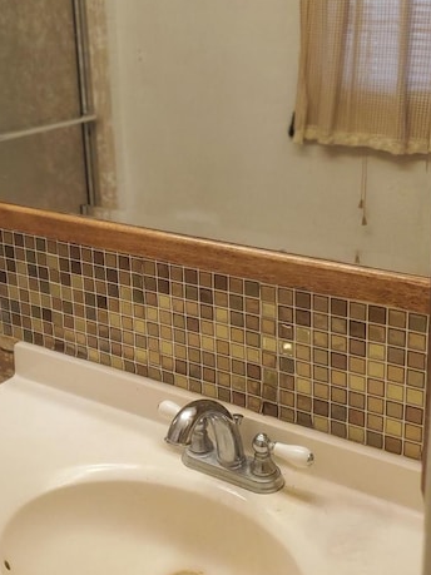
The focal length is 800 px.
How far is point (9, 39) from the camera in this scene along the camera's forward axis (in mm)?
1243

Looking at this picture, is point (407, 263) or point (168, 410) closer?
point (407, 263)

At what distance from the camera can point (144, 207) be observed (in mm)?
1172

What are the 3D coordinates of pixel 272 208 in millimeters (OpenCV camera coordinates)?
(75, -105, 1060)

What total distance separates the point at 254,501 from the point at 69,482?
0.25 m

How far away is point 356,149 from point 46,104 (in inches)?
20.5

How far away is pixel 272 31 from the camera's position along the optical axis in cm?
101

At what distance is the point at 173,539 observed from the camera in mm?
1102

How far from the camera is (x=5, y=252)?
1325 mm

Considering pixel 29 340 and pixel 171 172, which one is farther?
pixel 29 340

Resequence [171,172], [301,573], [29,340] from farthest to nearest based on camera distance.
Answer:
[29,340] → [171,172] → [301,573]

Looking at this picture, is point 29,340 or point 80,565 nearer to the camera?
point 80,565

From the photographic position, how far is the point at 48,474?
3.65 feet

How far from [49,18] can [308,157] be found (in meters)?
0.48

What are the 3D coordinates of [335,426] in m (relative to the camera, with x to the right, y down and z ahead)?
(0.16, 0.19, 1.10)

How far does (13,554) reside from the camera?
3.31 ft

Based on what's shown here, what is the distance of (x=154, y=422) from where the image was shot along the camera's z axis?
4.07 ft

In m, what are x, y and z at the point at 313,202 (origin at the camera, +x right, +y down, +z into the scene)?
(0.12, -0.11, 1.03)

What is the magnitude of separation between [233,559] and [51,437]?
12.9 inches

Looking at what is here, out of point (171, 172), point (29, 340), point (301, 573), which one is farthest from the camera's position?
point (29, 340)

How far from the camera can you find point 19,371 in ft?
4.51

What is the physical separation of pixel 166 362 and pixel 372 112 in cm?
49

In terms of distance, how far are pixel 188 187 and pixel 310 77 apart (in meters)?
0.24
